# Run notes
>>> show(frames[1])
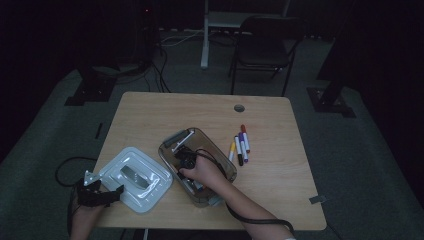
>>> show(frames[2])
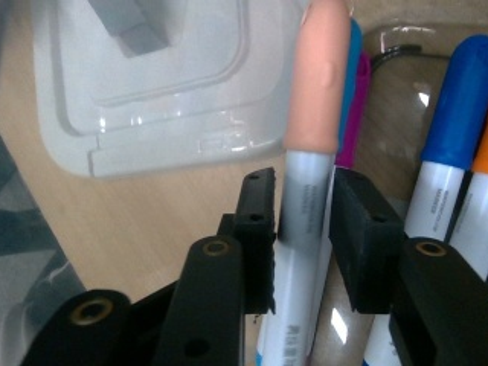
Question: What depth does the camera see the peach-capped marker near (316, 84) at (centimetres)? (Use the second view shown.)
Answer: 11.1

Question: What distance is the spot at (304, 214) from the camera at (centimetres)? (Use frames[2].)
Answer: 9.8

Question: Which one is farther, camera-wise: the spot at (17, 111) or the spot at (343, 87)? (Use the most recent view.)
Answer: spot at (17, 111)

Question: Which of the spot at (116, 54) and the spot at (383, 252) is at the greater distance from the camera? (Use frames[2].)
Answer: spot at (116, 54)

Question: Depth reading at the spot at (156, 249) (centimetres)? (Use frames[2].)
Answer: 18.3

